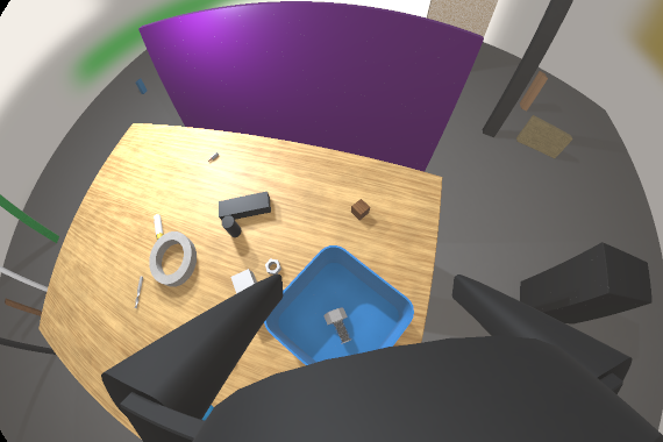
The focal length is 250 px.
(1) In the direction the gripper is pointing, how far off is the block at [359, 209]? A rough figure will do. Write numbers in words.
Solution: Three hundred sixty millimetres
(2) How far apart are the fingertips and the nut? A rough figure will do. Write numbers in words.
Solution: Three hundred fifty-seven millimetres
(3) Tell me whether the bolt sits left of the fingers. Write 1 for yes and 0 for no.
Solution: 1
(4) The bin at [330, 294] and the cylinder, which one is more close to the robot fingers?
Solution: The bin
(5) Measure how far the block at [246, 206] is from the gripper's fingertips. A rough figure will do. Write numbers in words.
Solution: Four hundred eighteen millimetres
